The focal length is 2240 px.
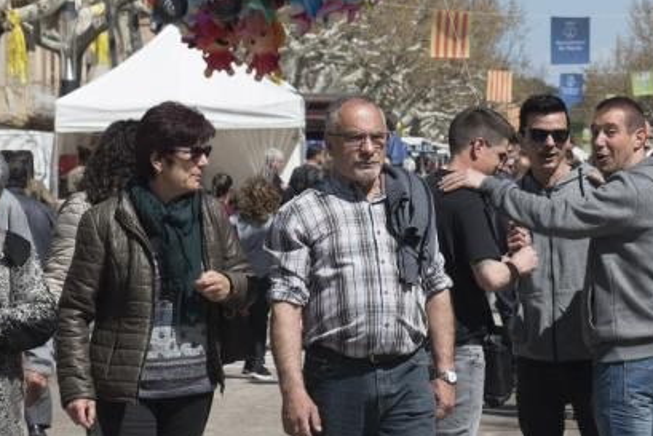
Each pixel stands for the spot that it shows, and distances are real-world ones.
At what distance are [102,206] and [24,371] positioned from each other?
1.94 ft

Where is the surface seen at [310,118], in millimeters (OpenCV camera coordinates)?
(-298, -1852, 41884)

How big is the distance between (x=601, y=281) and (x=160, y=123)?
5.25 feet

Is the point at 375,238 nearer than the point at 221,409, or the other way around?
the point at 375,238

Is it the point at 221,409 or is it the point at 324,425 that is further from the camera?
the point at 221,409

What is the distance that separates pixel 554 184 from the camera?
790cm

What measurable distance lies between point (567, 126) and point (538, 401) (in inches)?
45.8

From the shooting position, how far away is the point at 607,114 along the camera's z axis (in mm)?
7706

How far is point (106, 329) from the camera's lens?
23.4 feet

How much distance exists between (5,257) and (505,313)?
322cm

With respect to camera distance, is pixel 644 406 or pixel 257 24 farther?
pixel 257 24

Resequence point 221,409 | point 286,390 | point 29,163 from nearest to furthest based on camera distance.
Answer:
1. point 286,390
2. point 29,163
3. point 221,409

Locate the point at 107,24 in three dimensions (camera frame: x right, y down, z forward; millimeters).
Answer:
(-3916, -3462, 40196)

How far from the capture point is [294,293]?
7035 millimetres

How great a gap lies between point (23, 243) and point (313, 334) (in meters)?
0.96

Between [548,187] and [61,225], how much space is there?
1892mm

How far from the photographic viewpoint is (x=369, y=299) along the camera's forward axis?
7.04m

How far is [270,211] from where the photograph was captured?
1849 centimetres

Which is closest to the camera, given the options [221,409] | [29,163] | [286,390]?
[286,390]

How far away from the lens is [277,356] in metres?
7.11

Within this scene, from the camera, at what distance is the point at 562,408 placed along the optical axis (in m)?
8.26

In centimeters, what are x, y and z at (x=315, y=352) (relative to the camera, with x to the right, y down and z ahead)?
(-4, 43, 716)

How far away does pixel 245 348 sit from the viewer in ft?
24.2
